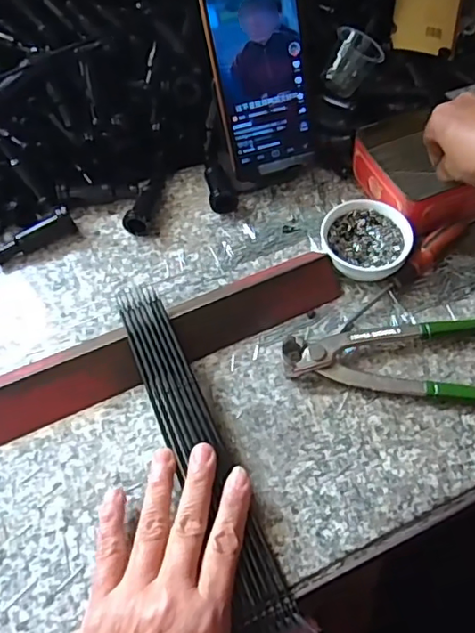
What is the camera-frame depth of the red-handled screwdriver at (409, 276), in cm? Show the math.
Edge pixels: (453, 224), (349, 330)
Actual span across the line of sight ≈ 11.7 cm
Apparent span = sqrt((453 - 349)^2 + (330 - 224)^2) = 148 px
Focal length ≈ 570 px
Depth = focal length * actual span / apparent span = 570 * 11.7 / 148 = 45.1 cm
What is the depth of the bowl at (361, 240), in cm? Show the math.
Edge pixels: (319, 240), (414, 240)
Actual span across the line of sight ≈ 7.7 cm
Apparent span = 414 - 319 = 95 px
Depth = focal length * actual span / apparent span = 570 * 7.7 / 95 = 46.2 cm
